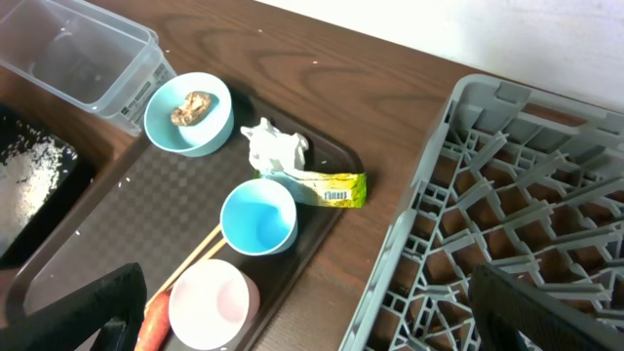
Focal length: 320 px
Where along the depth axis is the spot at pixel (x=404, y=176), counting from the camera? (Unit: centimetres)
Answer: 40.1 centimetres
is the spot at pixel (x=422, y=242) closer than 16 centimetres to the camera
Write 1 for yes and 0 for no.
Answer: 0
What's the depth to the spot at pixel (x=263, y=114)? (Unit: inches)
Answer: 18.0 inches
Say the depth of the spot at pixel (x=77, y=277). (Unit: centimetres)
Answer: 40.2 centimetres
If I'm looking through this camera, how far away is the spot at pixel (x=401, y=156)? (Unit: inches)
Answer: 16.2 inches
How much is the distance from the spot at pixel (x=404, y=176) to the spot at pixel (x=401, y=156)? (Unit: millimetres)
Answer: 28 millimetres
